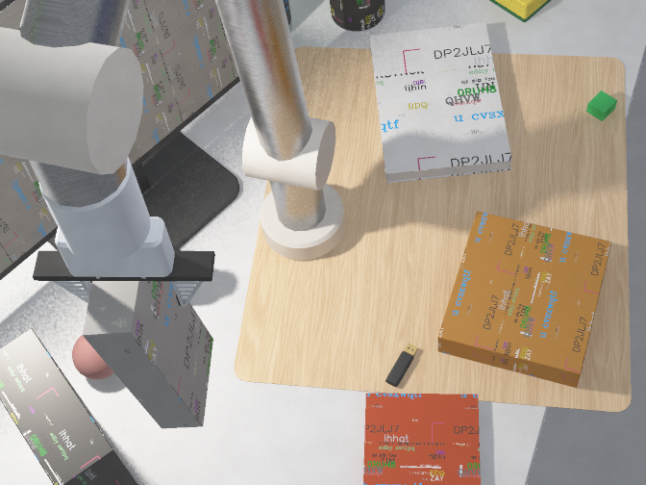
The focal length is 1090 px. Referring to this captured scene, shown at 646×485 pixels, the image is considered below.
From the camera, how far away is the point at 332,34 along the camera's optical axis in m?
1.48

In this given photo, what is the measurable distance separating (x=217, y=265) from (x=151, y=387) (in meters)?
0.44

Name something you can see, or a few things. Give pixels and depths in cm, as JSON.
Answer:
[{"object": "block", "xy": [602, 106], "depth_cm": 135.5}, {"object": "plug", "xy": [402, 365], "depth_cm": 120.8}, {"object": "box", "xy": [525, 298], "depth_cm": 120.5}]

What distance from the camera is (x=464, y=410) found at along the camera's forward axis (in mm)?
1171

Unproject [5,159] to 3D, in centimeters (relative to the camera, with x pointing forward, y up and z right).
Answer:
(112.3, 8.6, -32.9)

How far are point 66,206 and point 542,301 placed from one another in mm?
655

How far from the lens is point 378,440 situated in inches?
45.74

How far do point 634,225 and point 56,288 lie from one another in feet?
4.65

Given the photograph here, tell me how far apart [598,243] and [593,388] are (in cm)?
16.4

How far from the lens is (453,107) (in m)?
1.37

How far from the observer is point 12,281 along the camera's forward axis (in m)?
1.32

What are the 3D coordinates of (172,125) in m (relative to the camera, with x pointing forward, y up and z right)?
(1.304, 0.140, -0.180)

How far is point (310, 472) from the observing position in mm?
1164

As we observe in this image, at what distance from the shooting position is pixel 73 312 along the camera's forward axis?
1290 millimetres

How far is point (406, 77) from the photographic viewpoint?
140.3 cm
